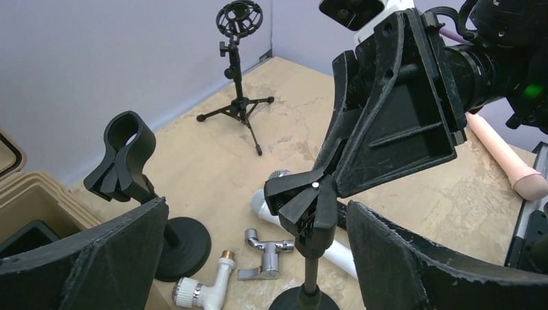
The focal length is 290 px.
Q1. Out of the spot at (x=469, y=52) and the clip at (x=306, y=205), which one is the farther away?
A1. spot at (x=469, y=52)

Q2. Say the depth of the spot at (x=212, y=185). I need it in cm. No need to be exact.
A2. 58

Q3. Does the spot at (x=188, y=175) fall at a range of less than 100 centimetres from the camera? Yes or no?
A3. yes

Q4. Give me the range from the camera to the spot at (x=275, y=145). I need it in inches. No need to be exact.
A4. 25

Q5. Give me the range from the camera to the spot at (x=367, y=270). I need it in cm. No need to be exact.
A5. 11

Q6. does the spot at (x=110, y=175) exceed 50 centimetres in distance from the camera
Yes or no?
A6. no

